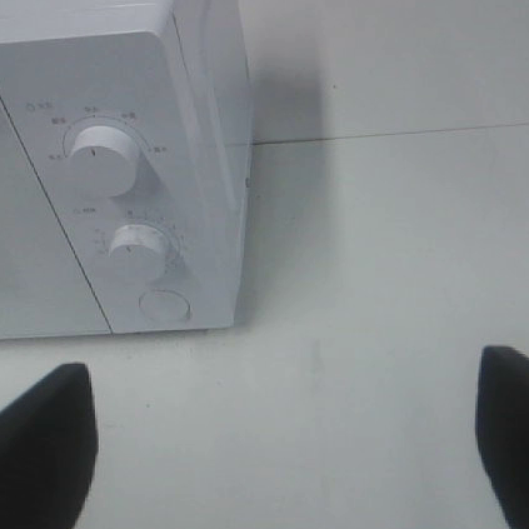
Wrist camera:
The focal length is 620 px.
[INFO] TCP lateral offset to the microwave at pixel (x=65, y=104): 10.2 cm left
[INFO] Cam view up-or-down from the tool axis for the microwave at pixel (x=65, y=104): Up
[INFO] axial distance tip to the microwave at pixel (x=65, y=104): 22.3 cm
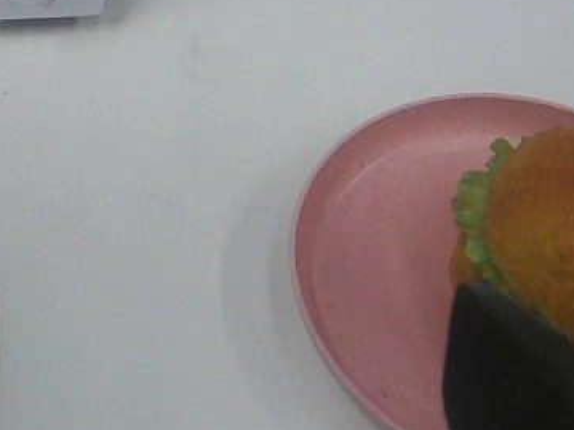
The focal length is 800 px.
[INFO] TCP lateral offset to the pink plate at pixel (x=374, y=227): 8.1 cm right
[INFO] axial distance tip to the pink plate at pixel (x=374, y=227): 26.1 cm
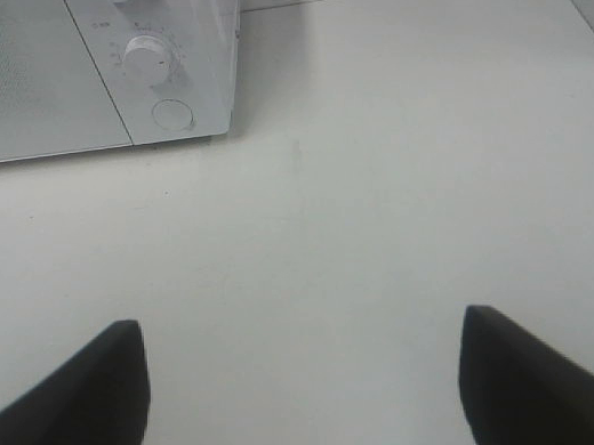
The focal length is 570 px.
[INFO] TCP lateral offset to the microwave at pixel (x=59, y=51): 17.2 cm left
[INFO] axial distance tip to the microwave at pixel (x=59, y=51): 36.4 cm
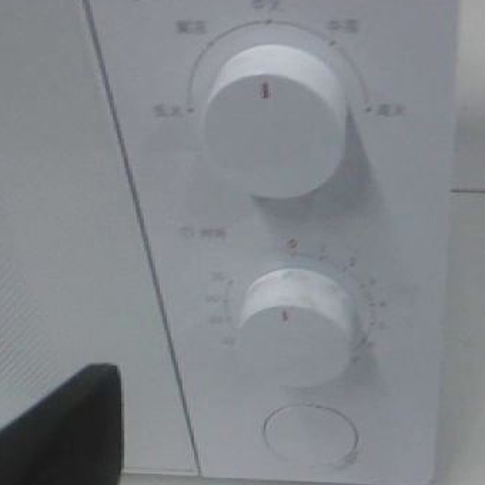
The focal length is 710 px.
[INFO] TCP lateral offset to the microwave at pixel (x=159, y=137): 4.3 cm left
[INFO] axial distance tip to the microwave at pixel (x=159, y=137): 9.1 cm
